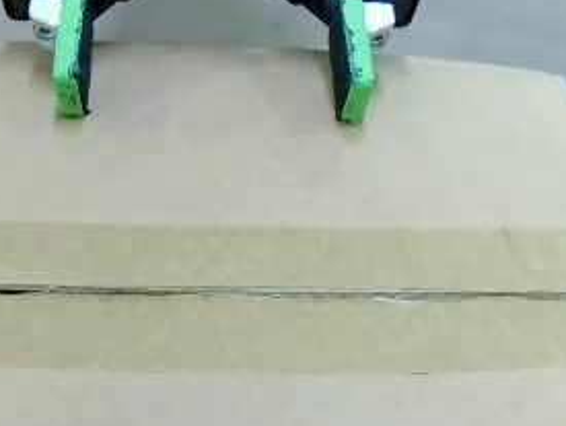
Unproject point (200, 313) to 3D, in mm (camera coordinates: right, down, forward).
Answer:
(-19, 24, 174)

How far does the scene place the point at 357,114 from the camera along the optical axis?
0.777 ft

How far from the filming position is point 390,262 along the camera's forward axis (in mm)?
193

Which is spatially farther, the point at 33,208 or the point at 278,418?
the point at 33,208

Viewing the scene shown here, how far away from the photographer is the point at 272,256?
19.0 centimetres

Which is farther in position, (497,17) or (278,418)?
(497,17)

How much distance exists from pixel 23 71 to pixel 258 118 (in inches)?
3.41

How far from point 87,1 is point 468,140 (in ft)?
0.437

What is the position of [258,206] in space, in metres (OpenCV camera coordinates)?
(-0.007, -0.002, 0.203)

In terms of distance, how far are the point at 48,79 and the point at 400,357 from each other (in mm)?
154

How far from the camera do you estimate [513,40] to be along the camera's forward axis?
52.1 centimetres

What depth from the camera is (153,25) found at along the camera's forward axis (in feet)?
1.578

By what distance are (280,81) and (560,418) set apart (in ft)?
0.477

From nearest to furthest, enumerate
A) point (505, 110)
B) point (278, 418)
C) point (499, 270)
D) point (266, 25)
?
point (278, 418) → point (499, 270) → point (505, 110) → point (266, 25)

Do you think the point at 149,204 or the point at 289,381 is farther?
the point at 149,204

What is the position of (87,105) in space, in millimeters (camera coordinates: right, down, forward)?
(-62, -35, 232)

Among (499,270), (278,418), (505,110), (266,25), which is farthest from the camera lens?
(266,25)

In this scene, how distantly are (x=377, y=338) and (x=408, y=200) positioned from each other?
52 millimetres

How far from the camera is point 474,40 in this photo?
510 millimetres

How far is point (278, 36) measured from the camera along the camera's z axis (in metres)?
0.483

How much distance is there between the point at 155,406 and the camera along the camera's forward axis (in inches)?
6.04

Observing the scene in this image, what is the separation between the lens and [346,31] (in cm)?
24.1

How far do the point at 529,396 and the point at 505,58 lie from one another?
0.377 meters
